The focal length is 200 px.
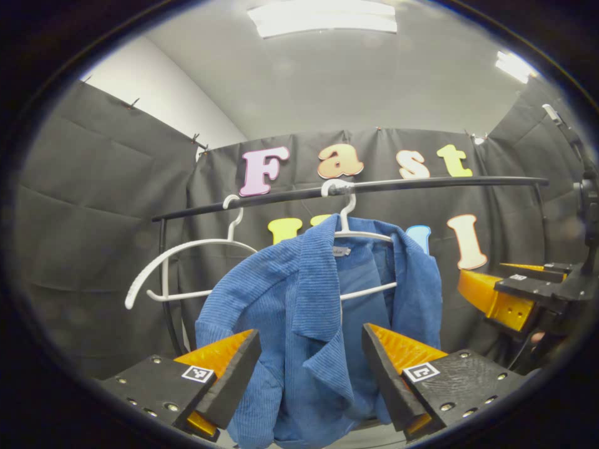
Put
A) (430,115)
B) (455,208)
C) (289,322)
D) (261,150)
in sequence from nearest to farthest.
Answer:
(289,322), (455,208), (261,150), (430,115)

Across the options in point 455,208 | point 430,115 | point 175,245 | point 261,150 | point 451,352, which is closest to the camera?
point 451,352

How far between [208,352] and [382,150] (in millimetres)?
1179

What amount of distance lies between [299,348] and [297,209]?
79.7cm

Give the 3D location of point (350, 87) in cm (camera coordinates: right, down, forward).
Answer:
(57.4, -183.6, 176.1)

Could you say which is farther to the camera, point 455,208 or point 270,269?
point 455,208

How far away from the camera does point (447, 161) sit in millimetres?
824

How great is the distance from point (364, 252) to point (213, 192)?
3.291 ft

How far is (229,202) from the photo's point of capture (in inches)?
14.17

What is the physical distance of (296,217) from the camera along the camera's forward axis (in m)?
0.94

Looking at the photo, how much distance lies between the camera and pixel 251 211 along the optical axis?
99.1 cm

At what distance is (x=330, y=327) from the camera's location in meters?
0.20

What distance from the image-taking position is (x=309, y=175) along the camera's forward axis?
3.366ft

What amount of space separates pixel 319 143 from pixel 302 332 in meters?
1.16

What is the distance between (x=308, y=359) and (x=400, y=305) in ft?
0.59

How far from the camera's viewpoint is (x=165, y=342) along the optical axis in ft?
2.11

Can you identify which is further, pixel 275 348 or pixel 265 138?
pixel 265 138

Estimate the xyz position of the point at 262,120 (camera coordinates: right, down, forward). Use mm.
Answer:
(-540, -1665, 2418)

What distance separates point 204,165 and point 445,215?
140.5 centimetres

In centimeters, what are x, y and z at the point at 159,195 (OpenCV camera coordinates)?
(-76.0, -17.9, 87.6)

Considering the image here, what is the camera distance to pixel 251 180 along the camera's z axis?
42.04 inches

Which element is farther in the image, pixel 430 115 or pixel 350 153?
pixel 430 115

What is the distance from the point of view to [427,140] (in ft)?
3.07
